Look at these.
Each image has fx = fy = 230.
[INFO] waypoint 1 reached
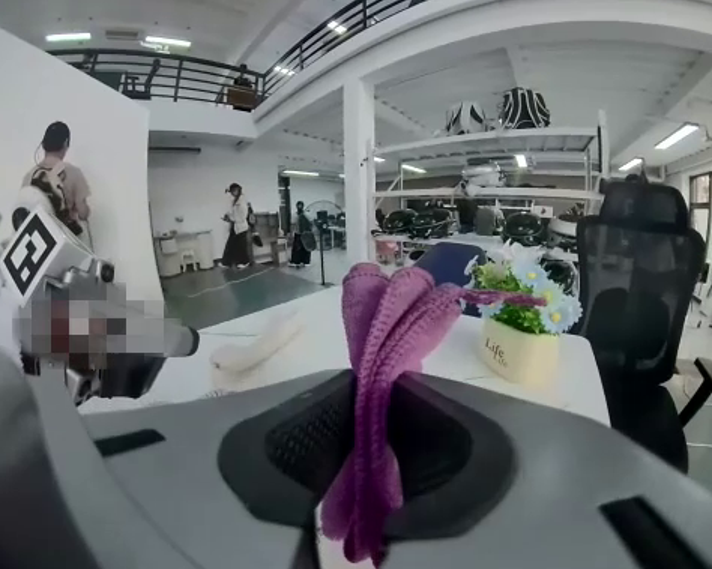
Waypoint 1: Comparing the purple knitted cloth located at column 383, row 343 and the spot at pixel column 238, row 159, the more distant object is the spot at pixel column 238, row 159.
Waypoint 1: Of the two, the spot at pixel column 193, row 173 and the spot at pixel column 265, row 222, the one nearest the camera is the spot at pixel column 193, row 173.
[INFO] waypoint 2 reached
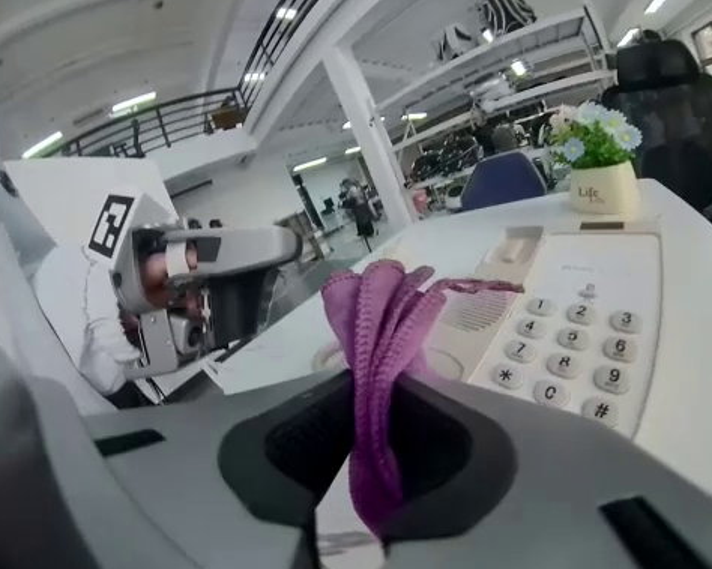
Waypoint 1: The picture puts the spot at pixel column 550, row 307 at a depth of 201 mm.
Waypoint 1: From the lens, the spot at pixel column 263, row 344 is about 393 mm away.
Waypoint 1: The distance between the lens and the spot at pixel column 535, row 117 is 1018 mm.
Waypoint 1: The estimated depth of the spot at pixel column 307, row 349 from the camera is 412 mm.
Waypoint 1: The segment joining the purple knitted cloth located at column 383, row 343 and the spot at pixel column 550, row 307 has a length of 226 mm.
